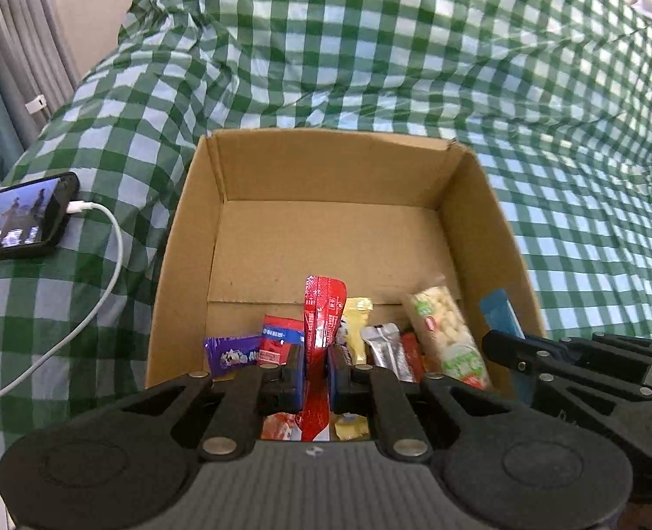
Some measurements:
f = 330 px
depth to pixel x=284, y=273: 326 millimetres
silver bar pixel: x=387, y=352
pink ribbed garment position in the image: can't see any pink ribbed garment
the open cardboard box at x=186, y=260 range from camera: 251 millimetres
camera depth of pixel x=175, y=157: 326 millimetres
